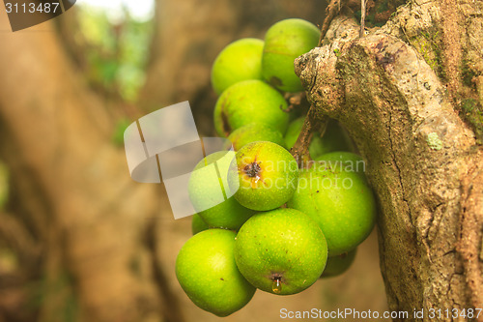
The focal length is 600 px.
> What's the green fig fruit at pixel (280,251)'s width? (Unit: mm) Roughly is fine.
Around 33 millimetres
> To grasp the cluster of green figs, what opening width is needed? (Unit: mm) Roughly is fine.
Around 70 millimetres
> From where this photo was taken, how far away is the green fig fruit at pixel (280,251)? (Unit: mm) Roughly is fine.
Around 215 millimetres
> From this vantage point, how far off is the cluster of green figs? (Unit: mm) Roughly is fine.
Around 218 millimetres
